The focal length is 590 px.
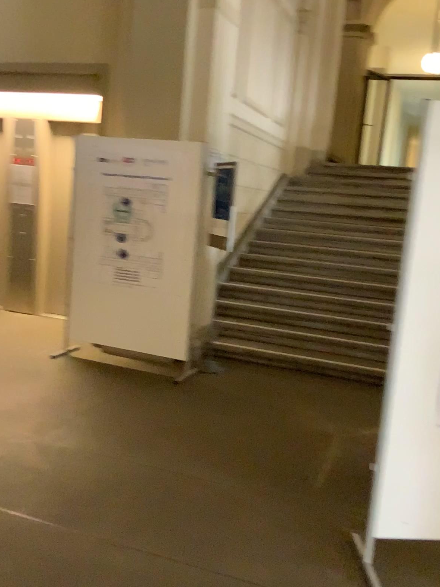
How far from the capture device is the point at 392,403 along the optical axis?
7.94 ft

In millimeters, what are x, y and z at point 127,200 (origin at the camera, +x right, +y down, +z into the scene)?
(-784, -786, 4987)

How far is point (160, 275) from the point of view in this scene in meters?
4.95

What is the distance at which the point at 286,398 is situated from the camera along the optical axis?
463 cm

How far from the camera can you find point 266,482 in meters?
3.22

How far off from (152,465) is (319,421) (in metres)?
1.42

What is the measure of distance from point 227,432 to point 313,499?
912 mm

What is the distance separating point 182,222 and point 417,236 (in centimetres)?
271

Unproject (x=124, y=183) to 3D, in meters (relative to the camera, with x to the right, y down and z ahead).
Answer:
(-0.80, -0.92, 4.97)

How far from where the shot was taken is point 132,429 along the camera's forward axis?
3.76 meters

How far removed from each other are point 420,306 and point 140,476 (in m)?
1.72

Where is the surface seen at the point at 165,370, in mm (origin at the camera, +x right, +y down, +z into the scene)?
(-452, 645, 4954)

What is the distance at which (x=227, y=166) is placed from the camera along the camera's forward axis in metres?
4.92

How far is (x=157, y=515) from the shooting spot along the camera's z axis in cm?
279

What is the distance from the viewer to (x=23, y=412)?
3886 millimetres

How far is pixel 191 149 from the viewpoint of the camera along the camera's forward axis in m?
4.72
